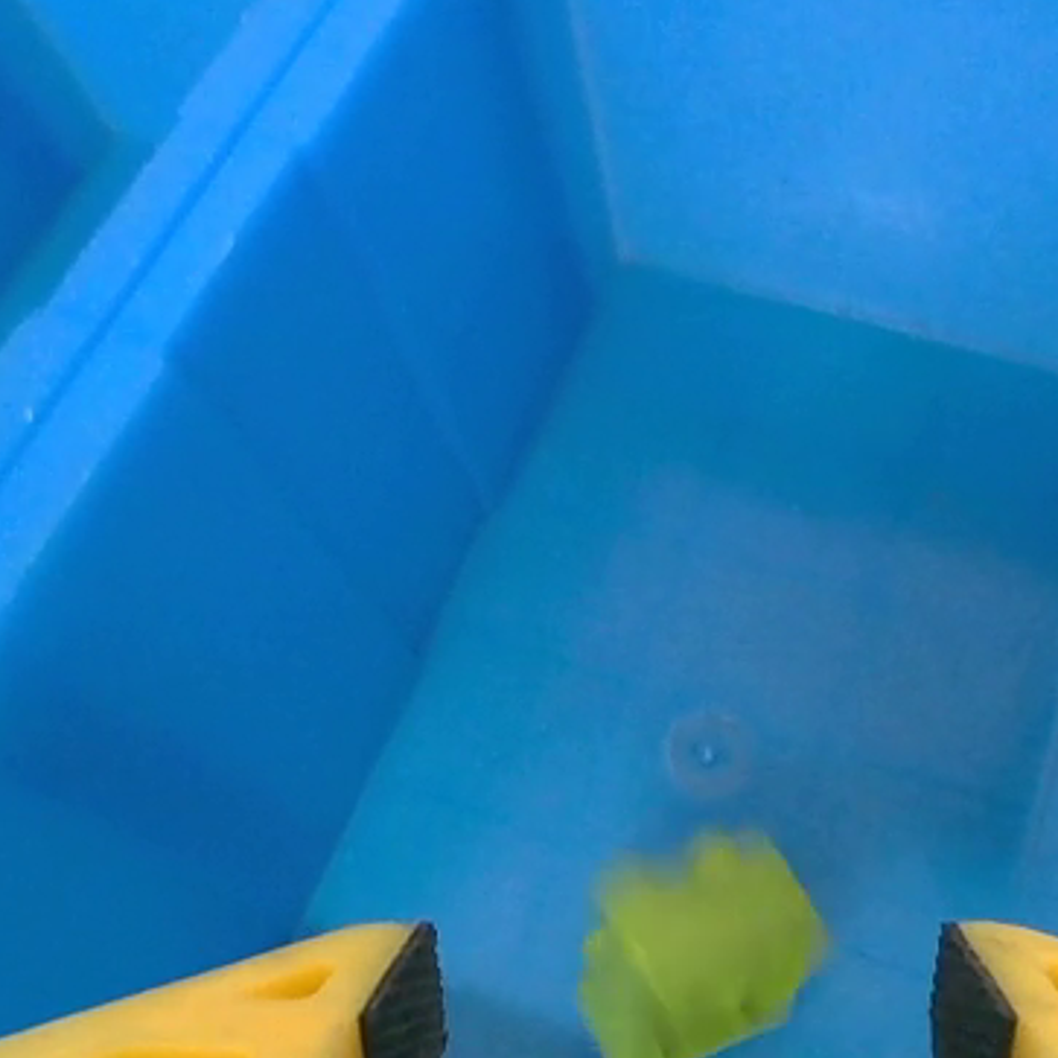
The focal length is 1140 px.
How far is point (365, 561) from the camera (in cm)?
20.8
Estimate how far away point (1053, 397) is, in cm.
25.4
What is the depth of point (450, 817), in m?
0.225
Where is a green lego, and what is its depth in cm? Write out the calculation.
Pixel: (706, 942)
Endpoints: (580, 1002), (804, 895)
Apparent size = √((804 - 580)² + (1002 - 895)²) = 248 px
Real size ≈ 4.1 cm
Distance from the camera = focal length × real size / apparent size = 1140 × 4.1 / 248 = 18.8 cm
